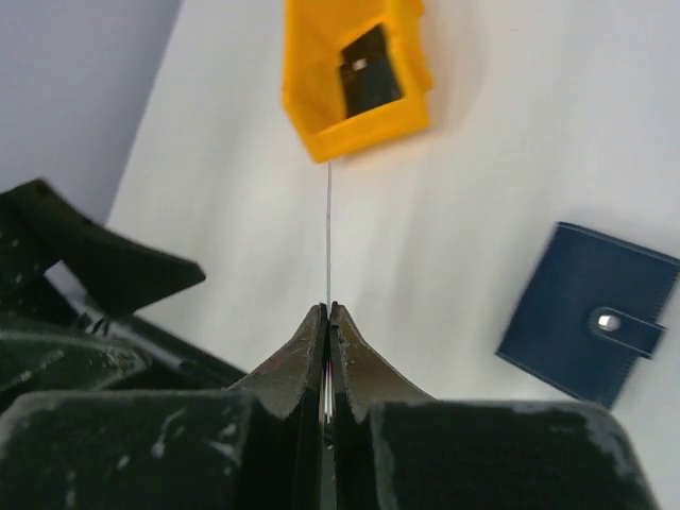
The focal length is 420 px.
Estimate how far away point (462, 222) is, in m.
0.34
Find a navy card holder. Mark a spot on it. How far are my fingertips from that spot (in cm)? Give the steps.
Where the fingertips would meet: pixel (329, 315), depth ≈ 14.9 cm
Navy card holder: pixel (581, 326), depth ≈ 26.2 cm
Forward = object depth − fingertip depth = 26.2 − 14.9 = 11.3 cm
Right of the fingertips ≈ 15.7 cm
Down from the fingertips ≈ 2.3 cm
Distance = √(forward² + right² + down²) = √(11.3² + 15.7² + 2.3²) = 19.5 cm
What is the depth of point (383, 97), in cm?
40.4
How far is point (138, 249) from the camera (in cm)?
25.1
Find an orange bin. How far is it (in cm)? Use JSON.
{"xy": [357, 80], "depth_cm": 43.0}
